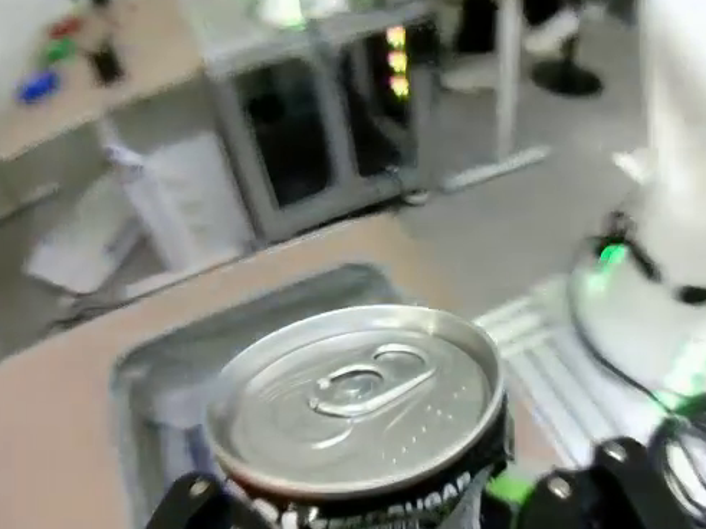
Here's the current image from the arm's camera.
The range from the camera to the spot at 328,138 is 150.6 cm.
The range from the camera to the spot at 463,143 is 200.3 cm.
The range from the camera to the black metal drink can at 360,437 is 10.6 cm.
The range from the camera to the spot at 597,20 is 284.7 cm.
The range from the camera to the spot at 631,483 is 9.2 cm.
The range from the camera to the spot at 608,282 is 50.0 cm.
